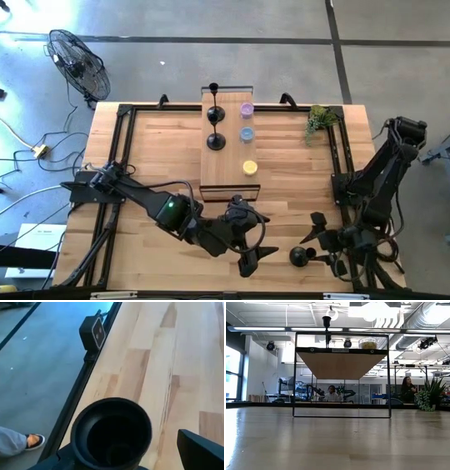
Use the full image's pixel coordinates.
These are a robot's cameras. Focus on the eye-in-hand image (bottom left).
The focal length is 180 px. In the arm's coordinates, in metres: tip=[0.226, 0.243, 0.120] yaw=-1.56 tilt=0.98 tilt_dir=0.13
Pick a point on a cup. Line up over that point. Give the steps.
Cup: at (110, 435)
Going straight down, the gripper lands at: (141, 435)
Gap right in the picture ≈ -0.015 m
Gap up in the picture ≈ -0.007 m
Picture right, in the arm's axes = (cos(yaw), sin(yaw)) = (cos(-1.56), sin(-1.56)) = (0.011, -1.000)
Picture up, in the arm's axes = (-sin(yaw), cos(yaw)) = (1.000, 0.011)
Move = gap right × picture right + gap up × picture up = -0.015 × (0.011, -1.000) + (-0.007) × (1.000, 0.011) = (-0.007, 0.015) m
Target = tip + move = (0.226, 0.243) + (-0.007, 0.015) = (0.219, 0.258) m
Length of the move = √((-0.007)² + 0.015²) = 0.017 m
Lined up to begin with (within 0.02 m)? 0.017 < 0.02, so yes
